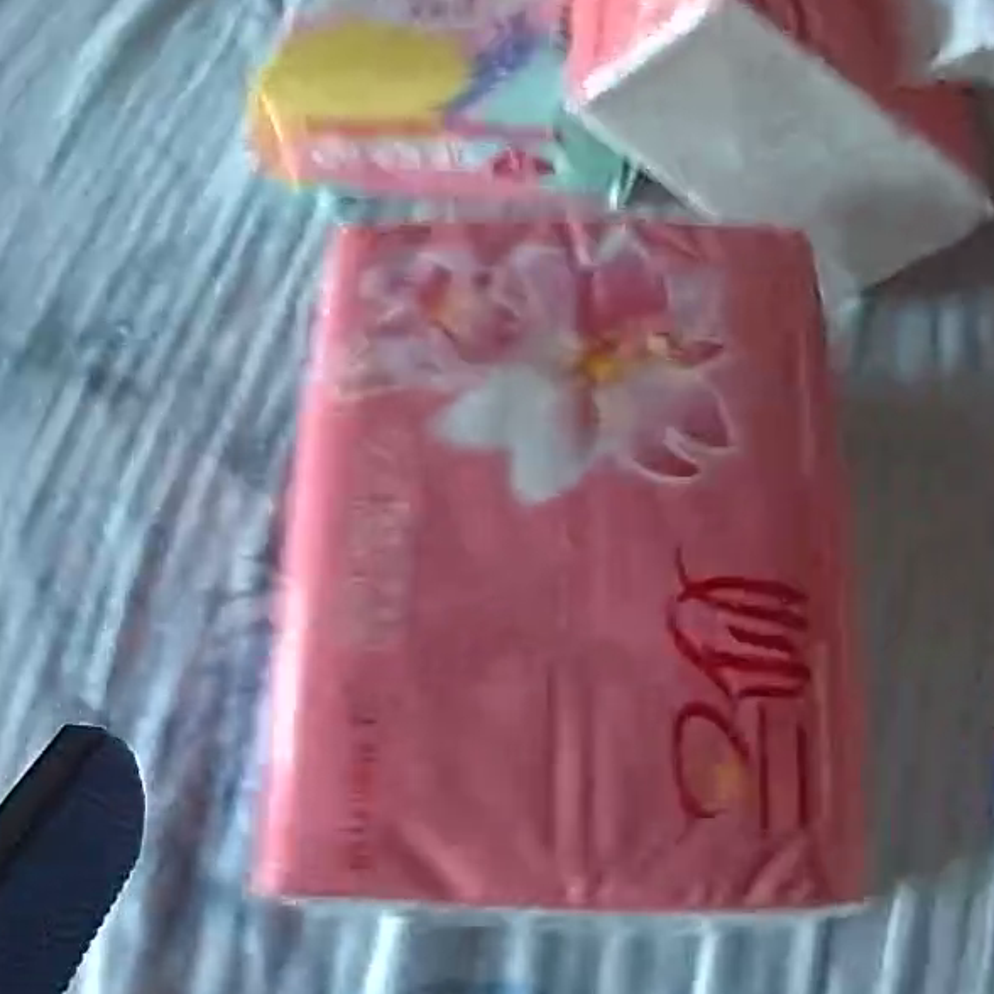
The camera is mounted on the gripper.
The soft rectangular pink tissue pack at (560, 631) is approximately 81 mm in width.
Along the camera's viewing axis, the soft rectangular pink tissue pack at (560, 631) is 139 mm out.
